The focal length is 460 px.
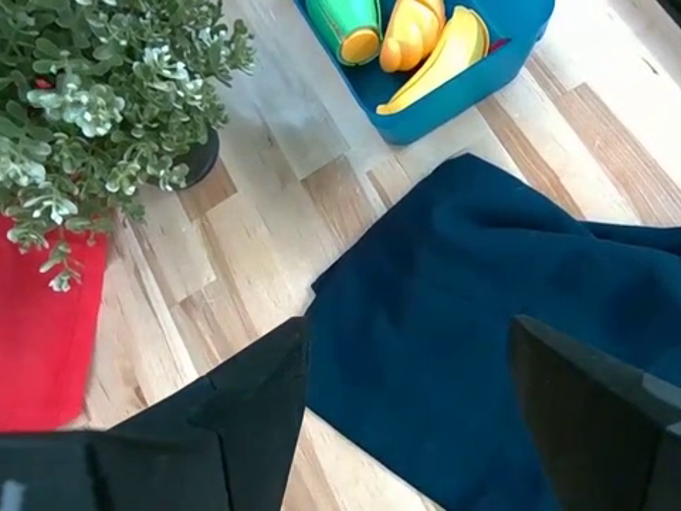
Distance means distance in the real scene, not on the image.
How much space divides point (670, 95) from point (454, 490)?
290 mm

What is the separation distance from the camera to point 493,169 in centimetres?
29.4

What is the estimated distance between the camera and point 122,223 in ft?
1.211

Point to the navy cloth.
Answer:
(461,312)

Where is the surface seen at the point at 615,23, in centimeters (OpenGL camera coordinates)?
(18.9, 16.0, -30.2)

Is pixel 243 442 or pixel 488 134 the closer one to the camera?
pixel 243 442

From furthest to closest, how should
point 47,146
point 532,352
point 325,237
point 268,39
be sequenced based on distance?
point 268,39 > point 325,237 > point 47,146 > point 532,352

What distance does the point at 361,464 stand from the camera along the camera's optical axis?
29.9cm

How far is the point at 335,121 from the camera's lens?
342 millimetres

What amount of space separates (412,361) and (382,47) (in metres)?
0.208

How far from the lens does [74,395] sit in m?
0.346

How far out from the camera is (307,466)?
1.008 feet

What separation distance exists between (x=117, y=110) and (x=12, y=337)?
22.5 centimetres

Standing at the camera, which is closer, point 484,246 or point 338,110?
point 484,246

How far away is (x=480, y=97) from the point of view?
1.006 feet

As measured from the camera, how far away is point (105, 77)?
0.212m

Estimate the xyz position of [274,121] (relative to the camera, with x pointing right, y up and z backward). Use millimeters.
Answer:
(-49, 102, -353)

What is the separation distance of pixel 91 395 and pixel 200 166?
0.188m
